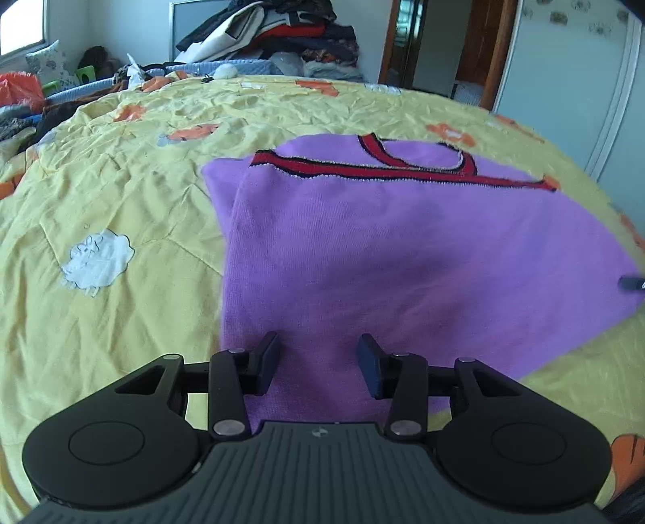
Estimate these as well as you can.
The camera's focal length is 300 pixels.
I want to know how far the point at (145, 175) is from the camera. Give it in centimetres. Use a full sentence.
In camera coordinates, the point at (145, 175) has a depth of 26 centimeters.
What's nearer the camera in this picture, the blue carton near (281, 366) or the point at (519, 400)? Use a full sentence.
I can't answer that: there isn't a blue carton in the photo.
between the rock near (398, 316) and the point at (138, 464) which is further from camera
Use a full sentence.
I can't find the rock in this picture.
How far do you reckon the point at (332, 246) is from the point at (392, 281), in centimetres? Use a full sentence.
As the crow flies, the point at (332, 246) to the point at (392, 281) is 5 centimeters.
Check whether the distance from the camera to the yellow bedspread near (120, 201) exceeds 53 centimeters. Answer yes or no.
No
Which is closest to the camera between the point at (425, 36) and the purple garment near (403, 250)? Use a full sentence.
The point at (425, 36) and the purple garment near (403, 250) differ in depth, and the closer of them is the purple garment near (403, 250).
